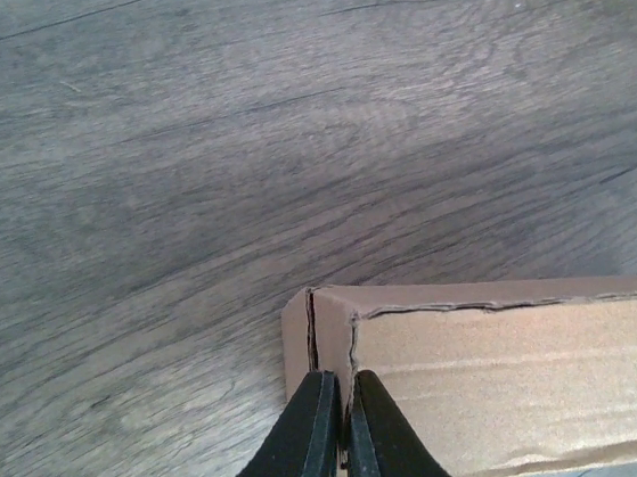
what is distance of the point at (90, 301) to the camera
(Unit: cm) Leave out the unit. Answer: 19
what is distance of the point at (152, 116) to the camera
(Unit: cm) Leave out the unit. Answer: 22
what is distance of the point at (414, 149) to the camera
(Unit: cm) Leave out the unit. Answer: 23
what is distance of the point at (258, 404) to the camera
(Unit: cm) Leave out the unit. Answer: 19
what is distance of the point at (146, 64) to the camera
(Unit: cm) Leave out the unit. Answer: 22
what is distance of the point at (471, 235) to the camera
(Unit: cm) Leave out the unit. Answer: 22
